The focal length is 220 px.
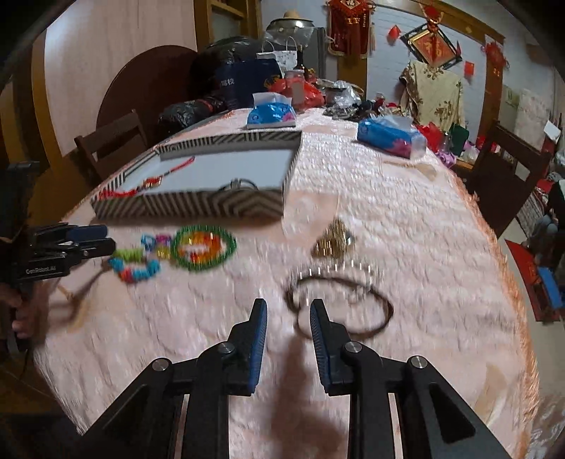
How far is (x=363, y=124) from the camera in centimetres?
38.7

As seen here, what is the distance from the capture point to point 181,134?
1.974 feet

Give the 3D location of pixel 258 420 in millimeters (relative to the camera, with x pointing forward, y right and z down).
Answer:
(98, -15, 98)

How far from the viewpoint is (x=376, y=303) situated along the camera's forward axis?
0.493ft

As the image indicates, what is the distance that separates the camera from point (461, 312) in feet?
0.433

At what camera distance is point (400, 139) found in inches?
13.26

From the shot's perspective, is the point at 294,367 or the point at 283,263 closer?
the point at 294,367

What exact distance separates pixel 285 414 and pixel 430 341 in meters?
0.112

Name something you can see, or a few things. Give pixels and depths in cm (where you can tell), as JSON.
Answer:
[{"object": "floor", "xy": [540, 339]}, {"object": "big round table", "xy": [406, 219], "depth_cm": 22.0}, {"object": "yellow flowery cloth", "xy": [433, 88]}, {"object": "white brick wall", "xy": [385, 64]}]

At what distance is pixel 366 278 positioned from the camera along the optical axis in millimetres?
167

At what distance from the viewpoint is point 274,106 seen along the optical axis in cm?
50.0

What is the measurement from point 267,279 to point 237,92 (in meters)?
0.981

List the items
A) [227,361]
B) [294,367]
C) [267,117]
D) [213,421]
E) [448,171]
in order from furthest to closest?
[267,117] → [448,171] → [294,367] → [227,361] → [213,421]

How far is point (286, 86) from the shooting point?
65.6 centimetres

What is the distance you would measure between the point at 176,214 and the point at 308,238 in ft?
0.530

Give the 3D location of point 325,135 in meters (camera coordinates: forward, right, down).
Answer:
(0.452, 0.095, -0.268)

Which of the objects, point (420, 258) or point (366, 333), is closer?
point (366, 333)
